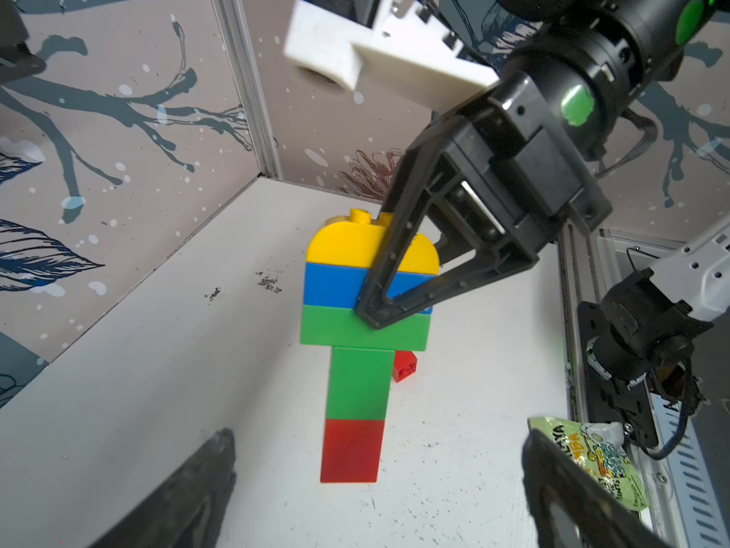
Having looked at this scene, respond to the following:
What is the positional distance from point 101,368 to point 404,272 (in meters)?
0.525

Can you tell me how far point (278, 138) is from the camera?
0.778 m

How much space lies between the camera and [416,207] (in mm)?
126

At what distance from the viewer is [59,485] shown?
36.7 centimetres

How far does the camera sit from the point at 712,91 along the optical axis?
419 mm

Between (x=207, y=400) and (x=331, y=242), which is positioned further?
(x=207, y=400)

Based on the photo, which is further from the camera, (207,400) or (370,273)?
(207,400)

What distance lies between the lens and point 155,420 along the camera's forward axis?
1.342 ft

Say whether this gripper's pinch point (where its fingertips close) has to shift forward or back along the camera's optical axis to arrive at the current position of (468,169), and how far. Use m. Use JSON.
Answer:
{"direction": "forward", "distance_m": 0.017}

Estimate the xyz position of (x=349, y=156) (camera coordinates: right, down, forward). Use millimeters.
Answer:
(-35, -260, 724)

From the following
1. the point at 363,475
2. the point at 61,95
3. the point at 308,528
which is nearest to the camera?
the point at 363,475

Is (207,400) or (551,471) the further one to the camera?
(207,400)

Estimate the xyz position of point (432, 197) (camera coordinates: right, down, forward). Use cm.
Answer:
(2.7, -2.8, 12.0)

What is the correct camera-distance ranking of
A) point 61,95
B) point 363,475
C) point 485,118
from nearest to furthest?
point 485,118
point 363,475
point 61,95

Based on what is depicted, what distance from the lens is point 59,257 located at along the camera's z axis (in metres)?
0.480

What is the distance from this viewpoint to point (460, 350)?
458 mm

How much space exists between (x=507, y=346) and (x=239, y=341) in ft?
1.337

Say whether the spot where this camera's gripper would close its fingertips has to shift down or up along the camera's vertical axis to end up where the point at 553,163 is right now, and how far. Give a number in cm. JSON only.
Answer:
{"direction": "up", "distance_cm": 8.6}

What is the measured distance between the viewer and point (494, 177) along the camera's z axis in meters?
0.115

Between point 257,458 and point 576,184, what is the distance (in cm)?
41.0

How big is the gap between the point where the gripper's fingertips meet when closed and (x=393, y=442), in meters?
0.320

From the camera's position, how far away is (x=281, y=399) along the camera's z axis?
1.377ft

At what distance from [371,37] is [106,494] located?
0.492 m

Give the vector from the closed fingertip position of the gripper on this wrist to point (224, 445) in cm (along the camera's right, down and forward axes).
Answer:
(-4.4, -0.3, -0.7)

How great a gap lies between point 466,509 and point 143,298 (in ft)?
1.864

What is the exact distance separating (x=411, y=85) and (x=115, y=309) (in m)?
0.602

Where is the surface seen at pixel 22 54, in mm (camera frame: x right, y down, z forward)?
(-325, -196, 300)
